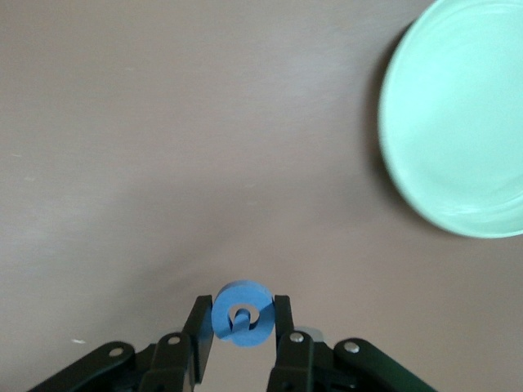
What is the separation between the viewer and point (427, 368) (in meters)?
0.299

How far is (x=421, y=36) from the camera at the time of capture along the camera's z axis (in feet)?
0.777

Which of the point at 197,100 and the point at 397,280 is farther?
the point at 397,280

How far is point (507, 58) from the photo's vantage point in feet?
0.824

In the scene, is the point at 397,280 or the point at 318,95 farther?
the point at 397,280

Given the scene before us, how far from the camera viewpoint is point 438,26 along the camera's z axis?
23.7cm

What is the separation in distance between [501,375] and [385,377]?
31.2 cm

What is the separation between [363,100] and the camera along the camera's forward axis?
255mm

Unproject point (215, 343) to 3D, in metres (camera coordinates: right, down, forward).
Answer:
(-0.043, 0.131, 0.281)

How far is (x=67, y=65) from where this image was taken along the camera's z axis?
239 mm

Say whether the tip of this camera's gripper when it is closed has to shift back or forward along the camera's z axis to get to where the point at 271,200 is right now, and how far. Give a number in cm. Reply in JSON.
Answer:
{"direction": "forward", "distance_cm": 10.0}

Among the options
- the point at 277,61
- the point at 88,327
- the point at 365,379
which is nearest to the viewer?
the point at 365,379

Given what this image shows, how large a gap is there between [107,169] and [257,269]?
14.8 centimetres

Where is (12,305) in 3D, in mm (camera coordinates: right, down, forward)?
(-212, 91, 265)

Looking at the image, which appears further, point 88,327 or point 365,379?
point 88,327

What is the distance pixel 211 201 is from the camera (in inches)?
10.30

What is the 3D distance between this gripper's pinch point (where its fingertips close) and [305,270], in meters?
0.122

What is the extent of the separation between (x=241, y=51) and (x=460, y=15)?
0.168 metres

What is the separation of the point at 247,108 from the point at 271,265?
0.133m

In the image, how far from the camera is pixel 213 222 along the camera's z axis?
26.4 centimetres

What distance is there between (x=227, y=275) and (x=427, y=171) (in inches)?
7.48

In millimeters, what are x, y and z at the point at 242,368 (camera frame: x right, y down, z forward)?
(-19, 156, 287)

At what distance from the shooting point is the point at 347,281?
27.9cm

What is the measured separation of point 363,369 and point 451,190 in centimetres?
22.0

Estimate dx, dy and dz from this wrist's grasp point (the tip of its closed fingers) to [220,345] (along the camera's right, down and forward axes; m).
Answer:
(-0.027, 0.073, 0.118)

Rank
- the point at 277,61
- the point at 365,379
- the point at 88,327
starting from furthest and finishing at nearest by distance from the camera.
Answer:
the point at 88,327 > the point at 277,61 > the point at 365,379

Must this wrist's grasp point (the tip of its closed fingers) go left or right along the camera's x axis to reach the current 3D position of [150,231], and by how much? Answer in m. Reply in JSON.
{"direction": "left", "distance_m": 0.083}
